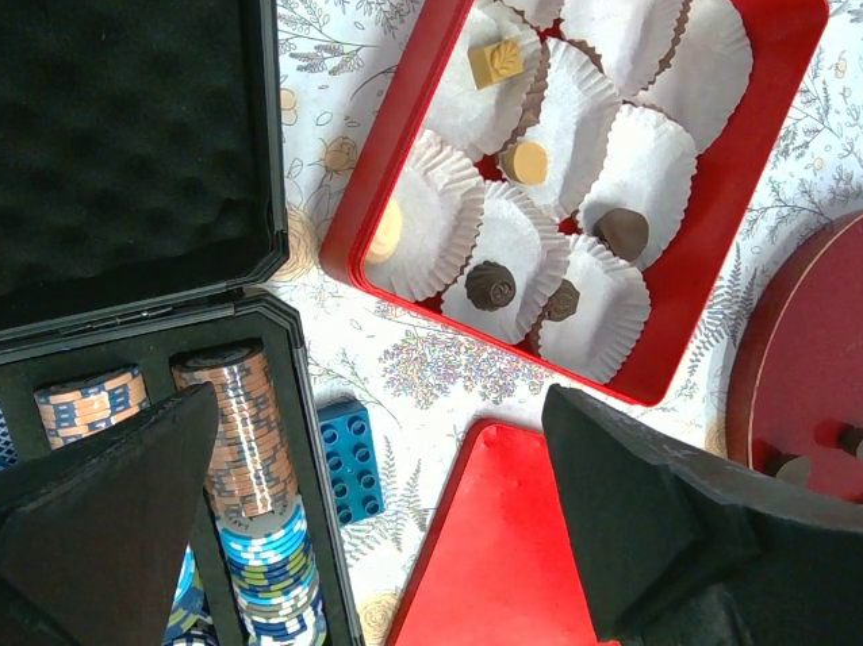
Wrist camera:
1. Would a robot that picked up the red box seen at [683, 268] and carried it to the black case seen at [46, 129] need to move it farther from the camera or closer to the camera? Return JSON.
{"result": "closer"}
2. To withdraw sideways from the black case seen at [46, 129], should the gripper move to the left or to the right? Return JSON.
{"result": "right"}
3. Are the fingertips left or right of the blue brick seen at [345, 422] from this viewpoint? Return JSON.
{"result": "right"}
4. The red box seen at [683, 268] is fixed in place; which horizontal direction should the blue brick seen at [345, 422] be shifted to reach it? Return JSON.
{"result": "right"}
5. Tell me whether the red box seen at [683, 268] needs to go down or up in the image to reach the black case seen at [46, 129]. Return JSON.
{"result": "up"}
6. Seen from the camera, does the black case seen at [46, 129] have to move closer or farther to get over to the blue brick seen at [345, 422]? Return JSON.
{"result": "farther"}
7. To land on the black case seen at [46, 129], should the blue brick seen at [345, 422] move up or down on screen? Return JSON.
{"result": "up"}
